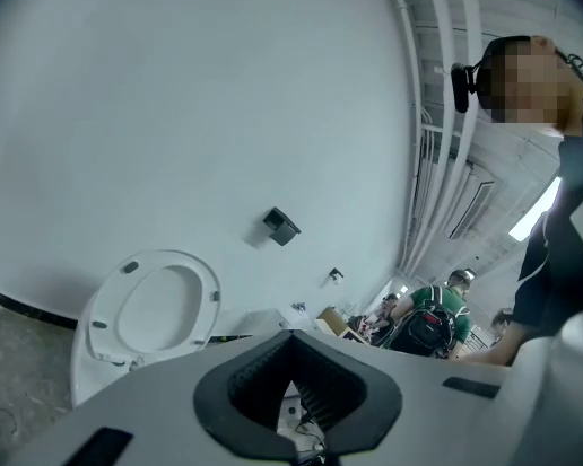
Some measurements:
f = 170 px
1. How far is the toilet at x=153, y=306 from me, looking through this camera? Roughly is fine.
around 0.4 m
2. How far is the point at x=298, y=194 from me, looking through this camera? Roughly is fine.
around 1.0 m
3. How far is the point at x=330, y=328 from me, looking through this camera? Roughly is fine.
around 2.2 m
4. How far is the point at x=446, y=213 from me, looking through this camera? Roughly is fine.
around 2.4 m
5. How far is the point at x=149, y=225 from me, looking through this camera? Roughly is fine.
around 0.6 m
